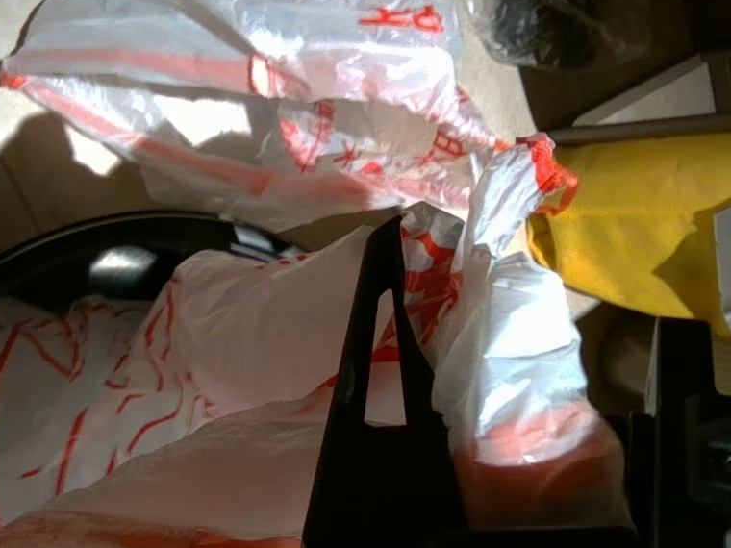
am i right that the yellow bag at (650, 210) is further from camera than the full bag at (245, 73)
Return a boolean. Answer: true
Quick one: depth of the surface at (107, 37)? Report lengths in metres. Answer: It's roughly 0.393 metres from the lens.
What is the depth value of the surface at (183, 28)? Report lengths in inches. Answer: That's 14.9 inches.
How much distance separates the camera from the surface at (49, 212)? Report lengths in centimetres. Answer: Around 50.0 centimetres.
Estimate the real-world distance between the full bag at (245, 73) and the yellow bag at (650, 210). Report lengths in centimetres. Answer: Around 38.7 centimetres.
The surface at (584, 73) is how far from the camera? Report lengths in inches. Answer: Estimated at 29.7 inches.
